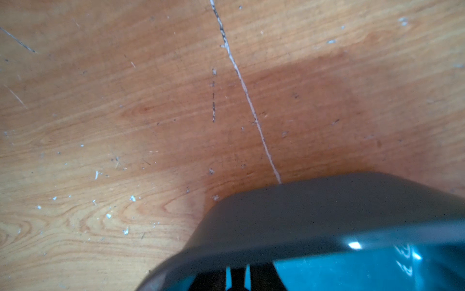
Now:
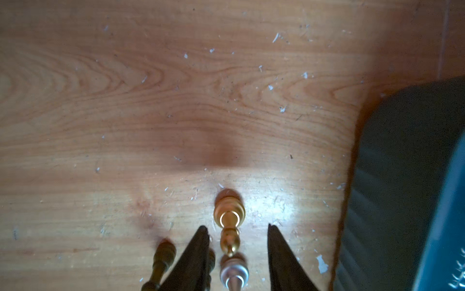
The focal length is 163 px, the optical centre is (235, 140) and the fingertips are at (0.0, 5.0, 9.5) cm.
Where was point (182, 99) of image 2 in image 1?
[48, 239]
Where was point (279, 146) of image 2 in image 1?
[136, 263]
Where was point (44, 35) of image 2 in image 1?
out of view
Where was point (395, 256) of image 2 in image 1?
out of view
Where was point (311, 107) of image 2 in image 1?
[149, 224]
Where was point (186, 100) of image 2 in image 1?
[51, 240]
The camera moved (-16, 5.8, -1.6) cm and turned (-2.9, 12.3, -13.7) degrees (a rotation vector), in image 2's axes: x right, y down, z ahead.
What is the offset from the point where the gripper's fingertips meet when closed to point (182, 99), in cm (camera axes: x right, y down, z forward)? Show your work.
Same point in image 1: (48, 239)
Lens distortion: small
With the camera's turn undone = (48, 239) rotated by (2.9, -12.3, 13.7) degrees = (-81, 195)
Shift in x = -81 - 182 = -263 px
Pixels from centre = -81 - 235 = -316 px
Depth = (focal length * move right - pixels from centre * move ahead) / shift = (163 * (-16) - (-316) * (-1.6)) / (-263) = (-2608 - 505.6) / (-263) = -3113.6 / (-263) = 11.8 cm
Right of the camera ≈ -3.8 cm
Down from the camera ≈ -2.8 cm
Offset = (right, down, depth) - fingertips = (-3.8, -2.8, 11.8) - (0.0, 5.0, 9.5) = (-3.8, -7.8, 2.3) cm
Would closing now pinch that exact spot? no
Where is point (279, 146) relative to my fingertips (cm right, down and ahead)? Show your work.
Same point in image 1: (136, 263)
Lens distortion: small
With the camera's turn undone = (136, 263) rotated by (2.9, -12.3, 13.7) degrees = (53, 238)
Shift in x = 53 - 279 = -226 px
Pixels from centre = 53 - 235 = -182 px
Depth = (focal length * move right - pixels from centre * move ahead) / shift = (163 * (-16) - (-182) * (-1.6)) / (-226) = (-2608 - 291.2) / (-226) = -2899.2 / (-226) = 12.8 cm
Right of the camera = (x - centre x) * depth / focal length = (279 - 235) * 12.8 / 163 = 3.5 cm
Down from the camera = (y - centre y) * depth / focal length = (146 - 140) * 12.8 / 163 = 0.5 cm
Offset = (right, down, depth) - fingertips = (3.5, 0.5, 12.8) - (0.0, 5.0, 9.5) = (3.5, -4.5, 3.3) cm
Would closing now pinch that exact spot? no
